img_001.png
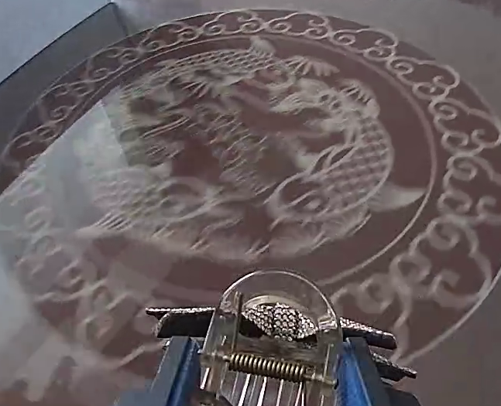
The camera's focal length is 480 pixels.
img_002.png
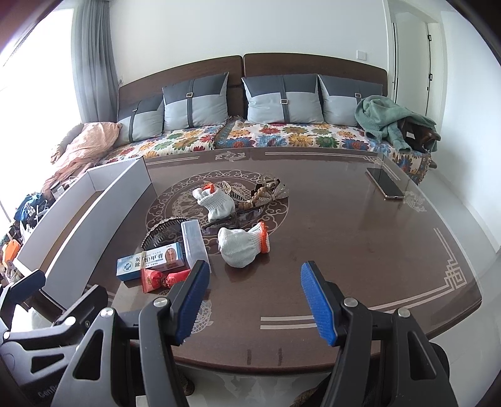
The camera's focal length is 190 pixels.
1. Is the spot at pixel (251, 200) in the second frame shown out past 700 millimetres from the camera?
nope
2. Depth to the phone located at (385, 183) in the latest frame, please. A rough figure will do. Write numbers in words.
four hundred eighty-three millimetres
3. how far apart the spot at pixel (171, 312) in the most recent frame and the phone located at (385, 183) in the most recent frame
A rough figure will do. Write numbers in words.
six hundred sixteen millimetres
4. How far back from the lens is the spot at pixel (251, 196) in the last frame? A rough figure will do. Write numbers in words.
four hundred fifty-nine millimetres
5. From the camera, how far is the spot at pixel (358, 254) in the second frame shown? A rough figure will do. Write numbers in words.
three hundred twenty-one millimetres
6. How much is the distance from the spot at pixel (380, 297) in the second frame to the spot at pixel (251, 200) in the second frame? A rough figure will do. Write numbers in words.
three hundred thirty-one millimetres
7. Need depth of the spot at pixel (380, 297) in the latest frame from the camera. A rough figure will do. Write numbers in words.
two hundred forty-nine millimetres
